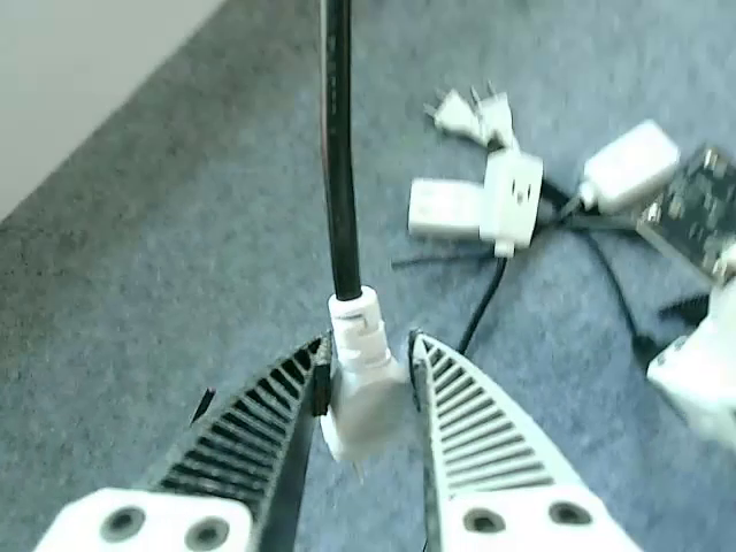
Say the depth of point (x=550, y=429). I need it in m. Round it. 0.30 metres
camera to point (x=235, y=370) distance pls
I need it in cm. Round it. 35 centimetres
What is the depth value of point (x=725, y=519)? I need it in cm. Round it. 27 centimetres
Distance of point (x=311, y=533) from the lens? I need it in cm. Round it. 31 centimetres
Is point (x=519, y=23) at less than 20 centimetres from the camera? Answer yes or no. No
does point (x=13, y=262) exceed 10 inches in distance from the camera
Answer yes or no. Yes
